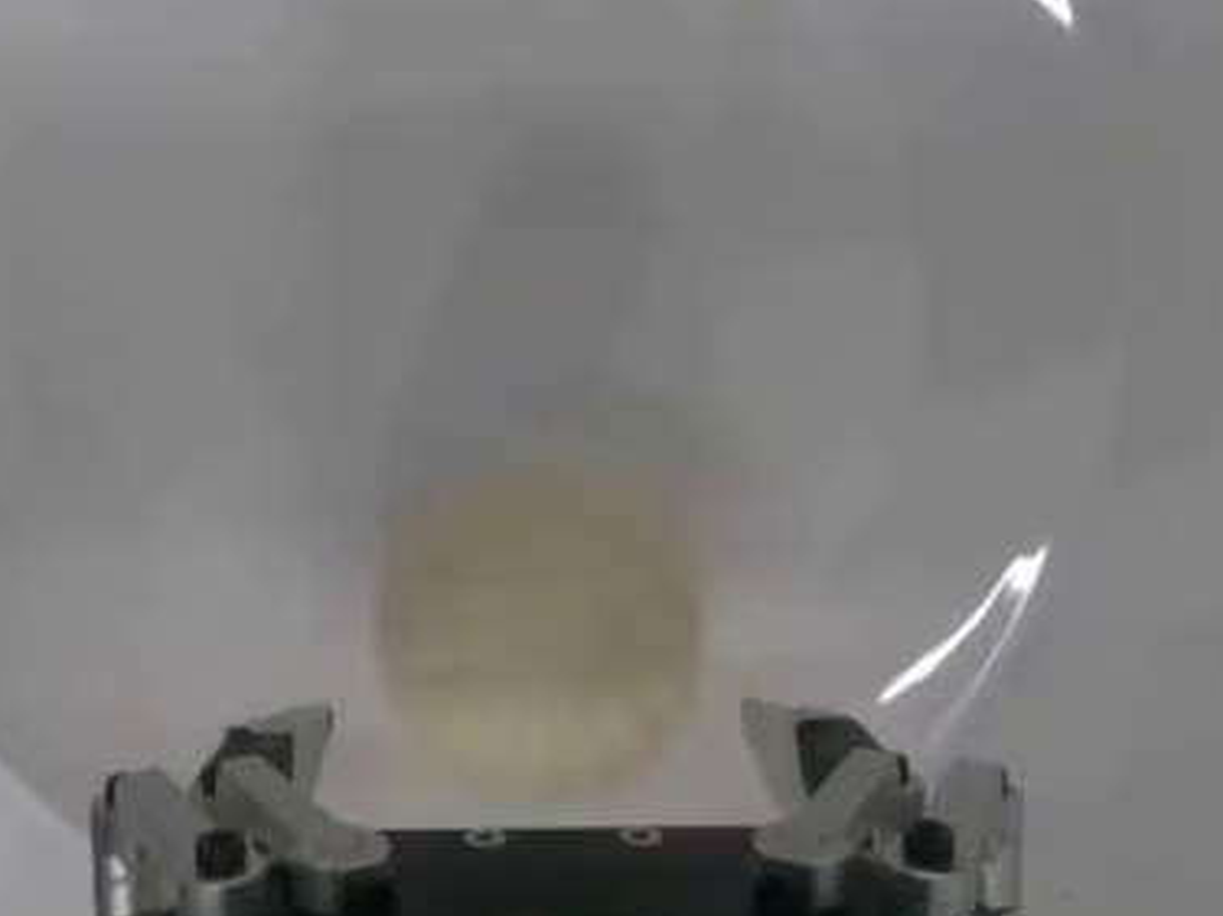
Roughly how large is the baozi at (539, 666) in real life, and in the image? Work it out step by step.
True size ≈ 8.3 cm
Edge pixels: (539, 467), (539, 797)
Size in pixels = 797 - 467 = 330 px
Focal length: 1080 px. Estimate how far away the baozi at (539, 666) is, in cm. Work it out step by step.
Depth = focal length × true size / size in pixels = 1080 × 8.3 / 330 = 27.2 cm
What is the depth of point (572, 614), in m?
0.271
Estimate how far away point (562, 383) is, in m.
0.266
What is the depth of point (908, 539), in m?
0.287
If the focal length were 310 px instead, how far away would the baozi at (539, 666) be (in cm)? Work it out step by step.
Depth = focal length × true size / size in pixels = 310 × 8.3 / 330 = 7.8 cm
